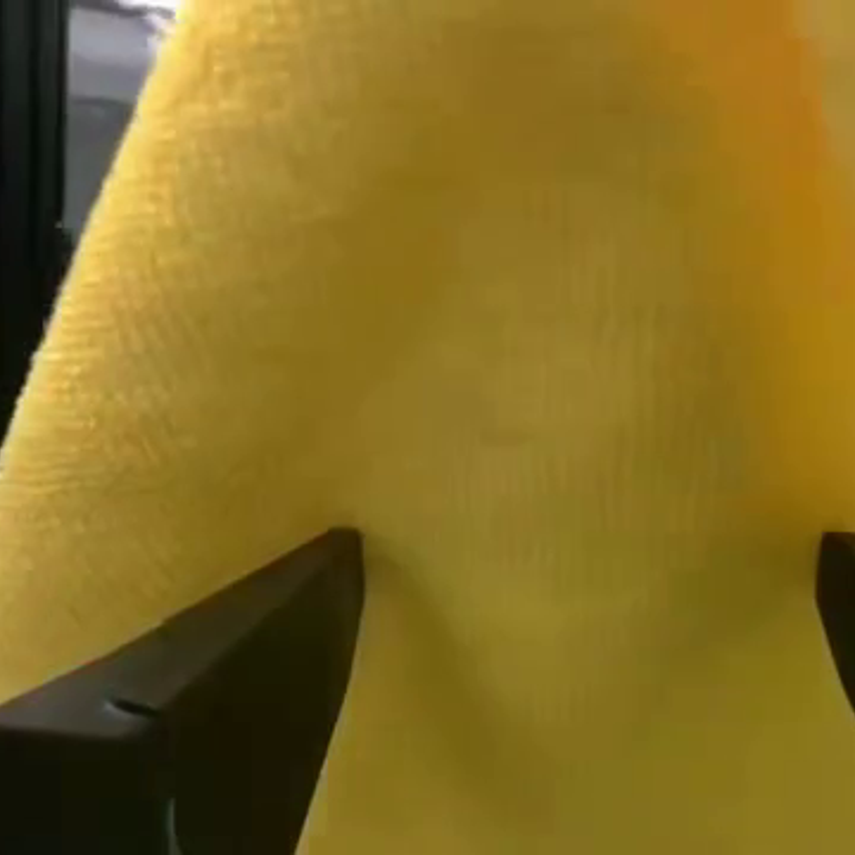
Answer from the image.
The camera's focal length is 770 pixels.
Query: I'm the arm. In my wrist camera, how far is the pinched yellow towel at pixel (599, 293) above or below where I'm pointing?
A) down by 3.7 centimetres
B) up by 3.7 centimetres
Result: B) up by 3.7 centimetres
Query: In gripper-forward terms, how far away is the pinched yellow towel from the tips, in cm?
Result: 0.8 centimetres.
